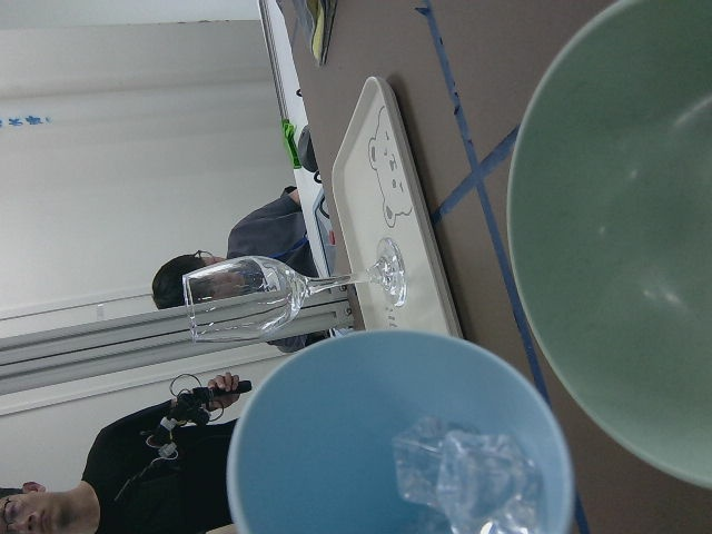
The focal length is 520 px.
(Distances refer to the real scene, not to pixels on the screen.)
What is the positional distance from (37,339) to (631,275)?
0.62 meters

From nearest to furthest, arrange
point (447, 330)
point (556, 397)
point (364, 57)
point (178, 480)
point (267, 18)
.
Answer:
1. point (556, 397)
2. point (447, 330)
3. point (364, 57)
4. point (178, 480)
5. point (267, 18)

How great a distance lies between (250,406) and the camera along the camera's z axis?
0.576ft

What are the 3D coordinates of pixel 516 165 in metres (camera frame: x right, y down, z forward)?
(0.061, -0.040, 0.199)

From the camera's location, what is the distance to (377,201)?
20.61 inches

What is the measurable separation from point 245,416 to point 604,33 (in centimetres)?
16.5

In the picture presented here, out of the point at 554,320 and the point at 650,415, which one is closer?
the point at 650,415

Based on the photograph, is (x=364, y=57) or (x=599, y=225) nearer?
(x=599, y=225)

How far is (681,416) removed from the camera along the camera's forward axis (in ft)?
0.55

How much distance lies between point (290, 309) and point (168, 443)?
2.939 feet

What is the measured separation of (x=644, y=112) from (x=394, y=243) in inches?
12.73

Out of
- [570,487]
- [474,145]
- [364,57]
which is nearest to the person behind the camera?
[570,487]

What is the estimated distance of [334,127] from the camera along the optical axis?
25.10 inches

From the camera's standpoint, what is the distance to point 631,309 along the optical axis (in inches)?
7.87

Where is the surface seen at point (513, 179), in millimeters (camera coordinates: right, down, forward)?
(61, -35, 202)

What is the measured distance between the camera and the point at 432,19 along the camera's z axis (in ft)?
1.17

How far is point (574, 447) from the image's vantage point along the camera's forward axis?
287 mm

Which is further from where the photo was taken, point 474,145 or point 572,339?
point 474,145

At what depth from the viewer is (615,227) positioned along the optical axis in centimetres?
20.4

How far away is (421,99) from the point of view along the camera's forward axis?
0.40 meters

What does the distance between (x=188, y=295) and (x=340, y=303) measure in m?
0.26

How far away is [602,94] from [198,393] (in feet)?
4.30

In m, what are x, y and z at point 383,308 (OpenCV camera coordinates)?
(0.029, 0.042, 0.565)
